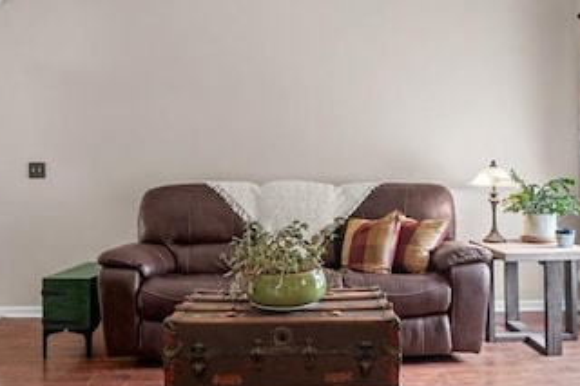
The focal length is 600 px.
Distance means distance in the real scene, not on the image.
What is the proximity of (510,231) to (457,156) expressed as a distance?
70 cm

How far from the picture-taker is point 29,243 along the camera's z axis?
465 centimetres

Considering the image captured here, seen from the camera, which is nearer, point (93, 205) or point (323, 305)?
point (323, 305)

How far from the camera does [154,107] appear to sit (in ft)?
15.0

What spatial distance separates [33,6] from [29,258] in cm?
188

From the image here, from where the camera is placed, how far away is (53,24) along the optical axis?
4.56 metres

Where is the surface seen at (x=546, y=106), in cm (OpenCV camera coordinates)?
(197, -67, 452)

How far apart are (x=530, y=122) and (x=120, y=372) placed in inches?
132

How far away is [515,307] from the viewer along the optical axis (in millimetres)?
4189

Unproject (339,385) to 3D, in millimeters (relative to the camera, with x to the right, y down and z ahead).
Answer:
(181, 680, 2174)

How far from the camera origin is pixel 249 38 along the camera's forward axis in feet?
14.9

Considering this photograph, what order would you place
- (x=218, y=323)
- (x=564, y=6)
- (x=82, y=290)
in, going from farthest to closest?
(x=564, y=6), (x=82, y=290), (x=218, y=323)

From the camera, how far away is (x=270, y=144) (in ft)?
14.9

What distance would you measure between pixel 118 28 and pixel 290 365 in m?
3.27

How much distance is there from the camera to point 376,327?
216 cm

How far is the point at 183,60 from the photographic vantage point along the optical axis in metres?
4.56

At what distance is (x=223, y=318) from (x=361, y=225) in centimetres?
187

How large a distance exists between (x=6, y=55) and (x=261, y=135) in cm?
199

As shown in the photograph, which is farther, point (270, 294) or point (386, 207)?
point (386, 207)

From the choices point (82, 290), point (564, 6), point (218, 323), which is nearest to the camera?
point (218, 323)

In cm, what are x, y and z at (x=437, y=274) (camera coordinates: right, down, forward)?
(89, 48, 359)

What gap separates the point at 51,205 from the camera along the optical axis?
15.2 feet

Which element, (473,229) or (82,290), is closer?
(82,290)
